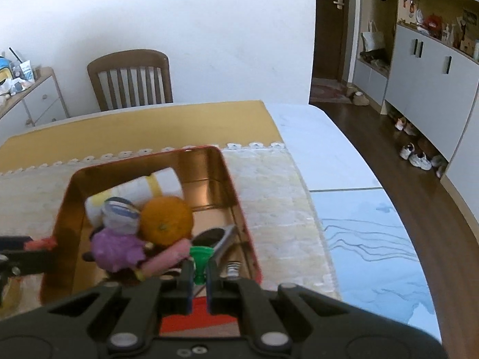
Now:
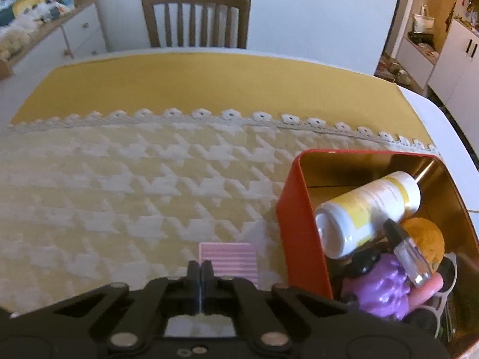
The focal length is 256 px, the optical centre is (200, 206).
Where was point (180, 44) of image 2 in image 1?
[124, 105]
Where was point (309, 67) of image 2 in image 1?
[169, 110]
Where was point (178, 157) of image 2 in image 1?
[50, 189]
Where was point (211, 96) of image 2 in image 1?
[83, 149]
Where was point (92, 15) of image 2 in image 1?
[51, 87]
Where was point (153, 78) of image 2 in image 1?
[57, 141]
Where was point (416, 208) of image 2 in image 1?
[173, 190]
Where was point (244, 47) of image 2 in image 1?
[171, 101]
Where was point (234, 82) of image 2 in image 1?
[103, 135]
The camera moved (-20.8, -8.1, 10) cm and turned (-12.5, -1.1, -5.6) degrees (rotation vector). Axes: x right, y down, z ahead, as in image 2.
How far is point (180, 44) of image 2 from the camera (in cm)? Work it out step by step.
Match in image 1: (124, 105)
Lens distortion: too large to triangulate
Estimated depth ~ 92.1 cm
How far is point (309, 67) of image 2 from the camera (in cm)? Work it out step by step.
Match in image 1: (169, 110)
Lens distortion: too large to triangulate
Estimated depth ~ 34.3 cm
